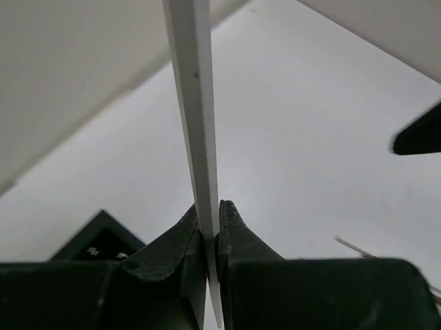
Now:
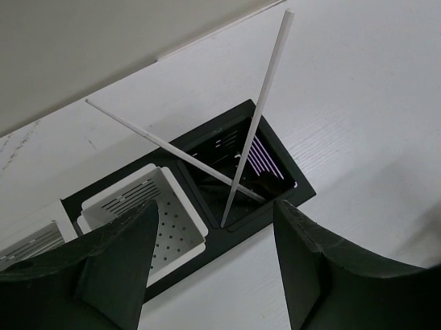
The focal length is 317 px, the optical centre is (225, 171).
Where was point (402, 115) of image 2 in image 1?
[263, 161]
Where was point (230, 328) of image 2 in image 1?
out of view
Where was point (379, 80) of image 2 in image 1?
[234, 137]
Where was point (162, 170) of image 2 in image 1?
hidden
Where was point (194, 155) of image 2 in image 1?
hidden
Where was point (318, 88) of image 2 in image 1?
[183, 161]
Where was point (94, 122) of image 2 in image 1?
out of view
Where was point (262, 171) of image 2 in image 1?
hidden
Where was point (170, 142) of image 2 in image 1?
hidden
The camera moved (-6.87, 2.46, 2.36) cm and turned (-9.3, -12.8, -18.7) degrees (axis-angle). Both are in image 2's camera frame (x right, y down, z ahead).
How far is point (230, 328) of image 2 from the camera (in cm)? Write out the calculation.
In image 1: out of view, so can't triangulate
Depth by eye ≈ 35.9 cm
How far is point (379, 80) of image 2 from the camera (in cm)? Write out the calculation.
In image 1: (234, 137)
Lens distortion: small
Corrected for the turn = (234, 137) rotated by (9.3, 12.8, 18.7) degrees = (327, 99)
Shift in x = 327 − 379 = -52 px
Pixels from centre = 327 − 225 = 102 px
Depth = (focal length × move right − pixels from centre × move ahead) ÷ shift = (317 × (-6.87) − 102 × 2.36) ÷ (-52) = (-2177.79 − 240.72) ÷ (-52) = -2418.51 ÷ (-52) = 46.5 cm
